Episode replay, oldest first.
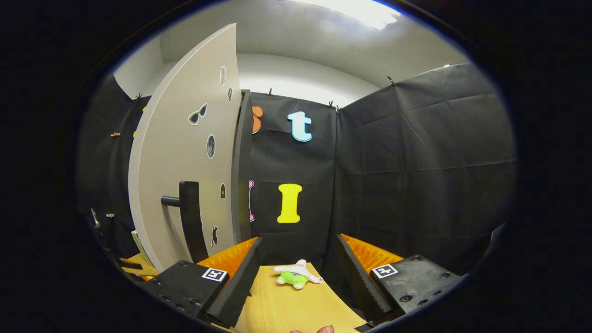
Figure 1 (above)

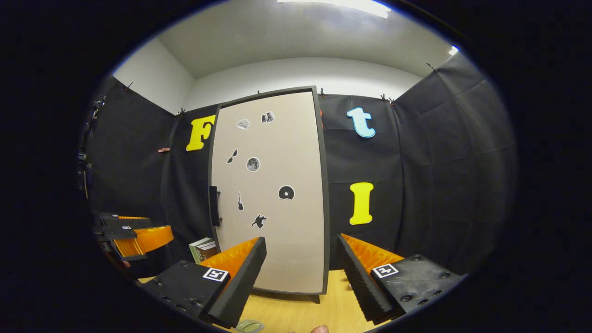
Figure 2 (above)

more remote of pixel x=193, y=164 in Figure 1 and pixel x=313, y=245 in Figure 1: Pixel x=313, y=245 in Figure 1.
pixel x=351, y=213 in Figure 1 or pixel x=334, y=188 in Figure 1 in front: Pixel x=351, y=213 in Figure 1.
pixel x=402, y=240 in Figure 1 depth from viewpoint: 517 millimetres.
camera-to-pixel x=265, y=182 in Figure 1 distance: 936 millimetres.
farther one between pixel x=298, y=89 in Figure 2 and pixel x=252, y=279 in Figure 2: Pixel x=298, y=89 in Figure 2.
